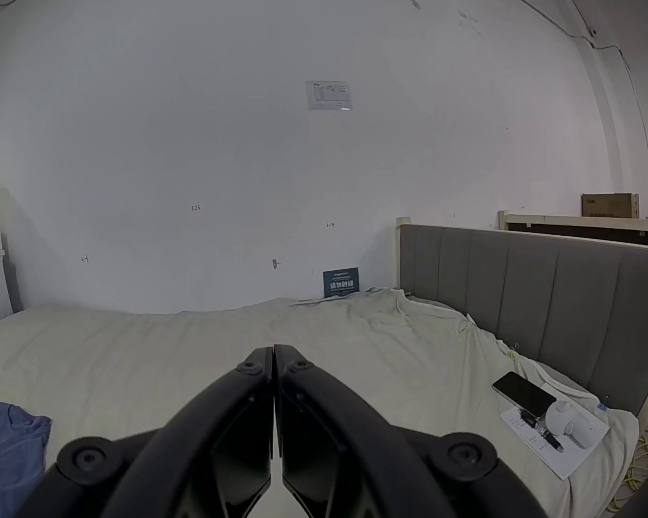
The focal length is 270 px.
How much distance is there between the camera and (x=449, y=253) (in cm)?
85.6

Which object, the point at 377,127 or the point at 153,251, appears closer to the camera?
the point at 153,251

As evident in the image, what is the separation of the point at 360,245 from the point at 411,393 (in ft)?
2.77

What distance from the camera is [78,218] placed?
90.9 centimetres

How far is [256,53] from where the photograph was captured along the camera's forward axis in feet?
3.29

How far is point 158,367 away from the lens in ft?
1.94

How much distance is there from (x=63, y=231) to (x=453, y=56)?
2543mm

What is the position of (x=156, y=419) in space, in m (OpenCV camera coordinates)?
(-0.322, 0.344, 0.405)

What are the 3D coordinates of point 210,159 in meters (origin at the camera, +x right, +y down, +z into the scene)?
(-0.501, -0.446, 1.046)

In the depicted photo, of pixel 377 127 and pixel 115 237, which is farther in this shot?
pixel 377 127

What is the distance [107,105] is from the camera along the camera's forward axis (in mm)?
849

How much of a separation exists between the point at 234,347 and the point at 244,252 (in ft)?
1.68

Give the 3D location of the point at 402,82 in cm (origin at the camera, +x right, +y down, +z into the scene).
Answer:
(47.2, -94.2, 121.1)

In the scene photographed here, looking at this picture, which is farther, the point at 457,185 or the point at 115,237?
the point at 457,185

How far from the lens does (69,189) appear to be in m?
0.87

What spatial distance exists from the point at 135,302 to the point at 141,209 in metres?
0.46

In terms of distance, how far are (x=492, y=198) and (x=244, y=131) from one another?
1.50 meters

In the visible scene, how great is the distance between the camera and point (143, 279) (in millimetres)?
1045

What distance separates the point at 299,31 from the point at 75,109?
1.28 meters

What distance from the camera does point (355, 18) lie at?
1085 millimetres

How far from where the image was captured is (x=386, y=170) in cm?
125.8
